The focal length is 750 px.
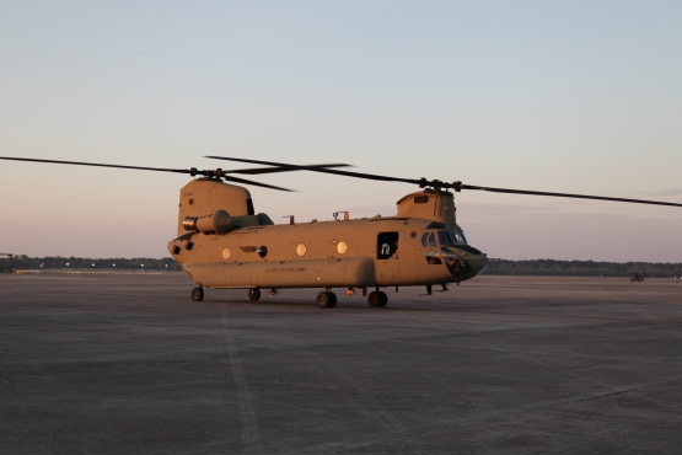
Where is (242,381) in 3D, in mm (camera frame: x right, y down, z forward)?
(-1315, 2064, 9909)

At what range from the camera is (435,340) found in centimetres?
1555

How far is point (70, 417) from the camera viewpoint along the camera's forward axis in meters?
7.49

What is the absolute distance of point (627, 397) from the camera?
901 cm

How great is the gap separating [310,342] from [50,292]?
86.1 feet

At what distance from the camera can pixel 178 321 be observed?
19.9 m

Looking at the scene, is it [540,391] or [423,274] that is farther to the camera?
[423,274]

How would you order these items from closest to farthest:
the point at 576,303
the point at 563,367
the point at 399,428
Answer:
the point at 399,428 → the point at 563,367 → the point at 576,303

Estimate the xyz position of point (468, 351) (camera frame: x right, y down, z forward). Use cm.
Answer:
(234, 227, 1367)

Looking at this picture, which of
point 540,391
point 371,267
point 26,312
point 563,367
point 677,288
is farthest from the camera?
point 677,288

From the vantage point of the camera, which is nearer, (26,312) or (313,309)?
(26,312)

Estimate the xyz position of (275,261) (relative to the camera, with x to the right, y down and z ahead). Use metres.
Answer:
(-2.52, 1.31, 28.72)

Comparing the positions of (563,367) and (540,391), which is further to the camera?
(563,367)

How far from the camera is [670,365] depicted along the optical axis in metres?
12.0

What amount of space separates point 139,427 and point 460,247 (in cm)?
1898

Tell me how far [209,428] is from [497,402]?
3428 mm

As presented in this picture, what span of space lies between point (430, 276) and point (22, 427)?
19.2m

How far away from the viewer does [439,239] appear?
25.1m

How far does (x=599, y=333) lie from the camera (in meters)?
17.4

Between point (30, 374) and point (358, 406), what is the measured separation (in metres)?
4.95

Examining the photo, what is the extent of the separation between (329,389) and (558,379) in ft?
11.0

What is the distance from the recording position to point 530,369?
11.4 metres

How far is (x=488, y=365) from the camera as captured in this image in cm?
1174
